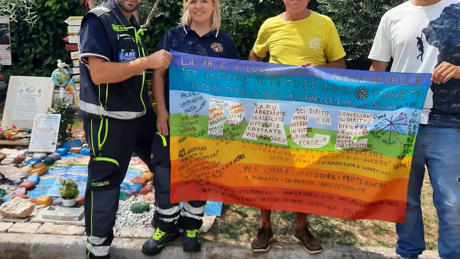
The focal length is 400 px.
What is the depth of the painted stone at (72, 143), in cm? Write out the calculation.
Opposite edges: (59, 147), (81, 142)
Physical span ≈ 33.8 cm
Span in pixels = √((81 − 59)² + (147 − 142)²) = 23 px
Depth = focal length × physical span ÷ span in pixels = 400 × 33.8 ÷ 23 = 587.8 cm
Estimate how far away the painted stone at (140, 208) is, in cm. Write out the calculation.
Opposite edges: (130, 208), (149, 206)
Physical span ≈ 18.2 cm
Span in pixels = √((149 − 130)² + (208 − 206)²) = 19 px
Depth = focal length × physical span ÷ span in pixels = 400 × 18.2 ÷ 19 = 383.2 cm
